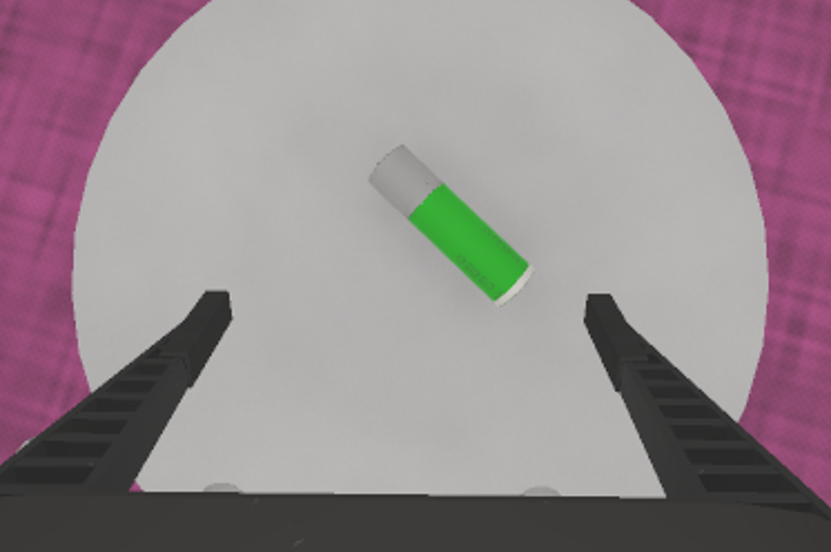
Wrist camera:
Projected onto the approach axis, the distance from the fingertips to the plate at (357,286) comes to 22 millimeters.
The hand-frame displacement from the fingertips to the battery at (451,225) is 11 millimeters to the right, 15 millimeters up and 16 millimeters forward.
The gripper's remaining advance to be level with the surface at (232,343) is 13 millimeters.
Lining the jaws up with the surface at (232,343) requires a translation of 50 millimeters to the left and 20 millimeters down.
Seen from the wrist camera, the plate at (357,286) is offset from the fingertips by 15 millimeters to the left.
